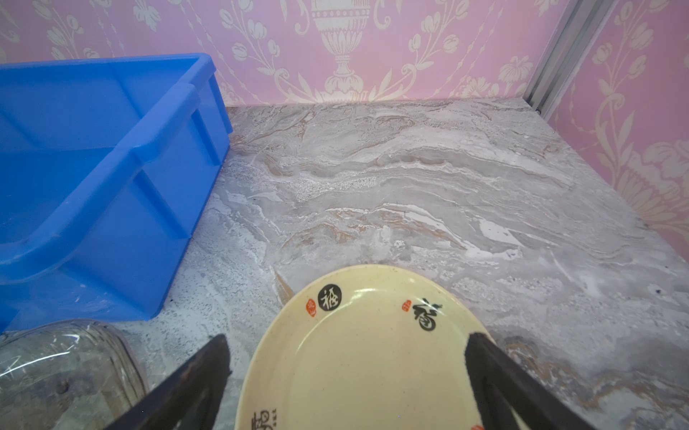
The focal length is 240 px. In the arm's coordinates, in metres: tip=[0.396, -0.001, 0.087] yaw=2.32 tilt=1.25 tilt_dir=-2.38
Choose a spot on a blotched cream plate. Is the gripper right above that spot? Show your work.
Blotched cream plate: pixel (357, 362)
Spot straight below the gripper: (349, 392)
Gap right in the image ≈ 0.006 m
Gap up in the image ≈ 0.015 m
Image right, in the arm's axes = (cos(yaw), sin(yaw)) = (cos(2.32), sin(2.32)) = (-0.681, 0.732)
Image up, in the arm's axes = (-sin(yaw), cos(yaw)) = (-0.732, -0.681)
Move = gap right × image right + gap up × image up = 0.006 × (-0.681, 0.732) + 0.015 × (-0.732, -0.681) = (-0.015, -0.006) m
Target = tip + move = (0.396, -0.001) + (-0.015, -0.006) = (0.381, -0.007) m
Distance to move = √((-0.015)² + (-0.006)²) = 0.016 m
Lined up (within 0.02 m)? 0.016 < 0.02, so yes
